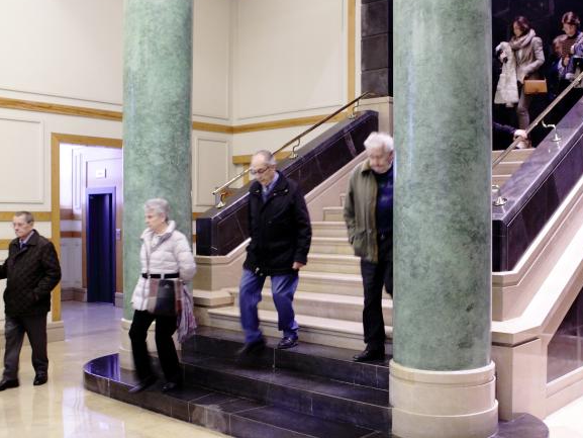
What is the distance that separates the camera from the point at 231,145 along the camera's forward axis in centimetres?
1128

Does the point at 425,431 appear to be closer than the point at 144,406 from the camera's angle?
Yes

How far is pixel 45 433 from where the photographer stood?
5180mm

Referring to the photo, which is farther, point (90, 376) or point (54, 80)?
point (54, 80)

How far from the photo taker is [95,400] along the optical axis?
603cm

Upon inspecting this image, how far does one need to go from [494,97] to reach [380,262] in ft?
16.7

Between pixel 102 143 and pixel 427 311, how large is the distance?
638cm

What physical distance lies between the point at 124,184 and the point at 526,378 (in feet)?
12.4

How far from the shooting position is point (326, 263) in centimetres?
712

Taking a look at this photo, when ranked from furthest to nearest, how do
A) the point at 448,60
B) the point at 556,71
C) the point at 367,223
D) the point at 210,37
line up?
the point at 210,37 > the point at 556,71 > the point at 367,223 > the point at 448,60

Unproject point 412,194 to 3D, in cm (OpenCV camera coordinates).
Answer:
(72, -14, 426)

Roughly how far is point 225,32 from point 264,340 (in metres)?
6.68

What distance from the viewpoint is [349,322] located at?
598 centimetres

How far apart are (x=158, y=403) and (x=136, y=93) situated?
8.54 ft

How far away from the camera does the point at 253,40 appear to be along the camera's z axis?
11151mm

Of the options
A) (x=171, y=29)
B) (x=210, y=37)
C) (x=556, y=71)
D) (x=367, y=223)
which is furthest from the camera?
(x=210, y=37)

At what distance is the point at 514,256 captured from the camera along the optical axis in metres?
4.98

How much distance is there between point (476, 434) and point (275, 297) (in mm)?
1937

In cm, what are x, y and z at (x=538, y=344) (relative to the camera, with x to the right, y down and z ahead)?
(172, 87, 489)

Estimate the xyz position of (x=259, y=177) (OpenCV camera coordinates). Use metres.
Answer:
(-0.24, -0.32, 5.57)

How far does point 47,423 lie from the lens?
543cm

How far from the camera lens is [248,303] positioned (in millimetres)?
5720

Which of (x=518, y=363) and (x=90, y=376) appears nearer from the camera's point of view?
(x=518, y=363)
